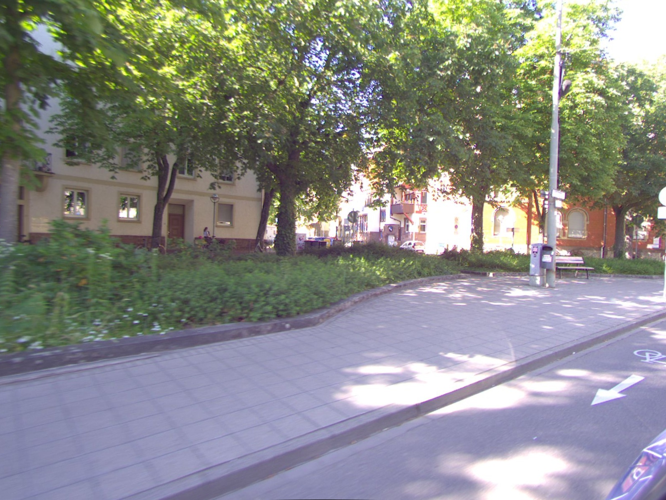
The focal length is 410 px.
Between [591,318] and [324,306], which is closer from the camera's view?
[324,306]

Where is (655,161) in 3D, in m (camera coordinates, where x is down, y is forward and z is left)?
(-4.19, 20.52, -15.80)

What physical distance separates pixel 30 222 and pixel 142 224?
6.05m

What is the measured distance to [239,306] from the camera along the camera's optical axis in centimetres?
586

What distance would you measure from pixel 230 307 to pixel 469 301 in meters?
5.38

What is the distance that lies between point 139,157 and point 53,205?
5627 millimetres

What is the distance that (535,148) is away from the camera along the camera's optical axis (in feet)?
63.7

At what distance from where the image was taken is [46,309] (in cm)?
518

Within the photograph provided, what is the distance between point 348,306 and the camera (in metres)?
7.58

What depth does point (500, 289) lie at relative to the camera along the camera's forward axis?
11.3m

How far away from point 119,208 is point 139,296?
72.1 feet

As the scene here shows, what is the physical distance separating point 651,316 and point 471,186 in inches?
374

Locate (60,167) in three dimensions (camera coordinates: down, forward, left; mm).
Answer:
(-4252, 21734, 14550)

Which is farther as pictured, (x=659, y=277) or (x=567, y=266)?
(x=659, y=277)

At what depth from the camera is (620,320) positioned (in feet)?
26.4

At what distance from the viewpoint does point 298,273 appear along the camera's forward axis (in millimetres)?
7302

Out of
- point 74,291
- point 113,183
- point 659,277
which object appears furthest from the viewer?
point 113,183

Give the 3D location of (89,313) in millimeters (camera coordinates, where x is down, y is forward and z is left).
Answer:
(781, 5232, 3116)

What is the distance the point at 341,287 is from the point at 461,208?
3639cm

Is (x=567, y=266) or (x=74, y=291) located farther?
(x=567, y=266)

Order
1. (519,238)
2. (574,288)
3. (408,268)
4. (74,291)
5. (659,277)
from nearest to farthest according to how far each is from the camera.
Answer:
1. (74,291)
2. (408,268)
3. (574,288)
4. (659,277)
5. (519,238)

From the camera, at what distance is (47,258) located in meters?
5.60

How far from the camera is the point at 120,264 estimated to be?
621 cm
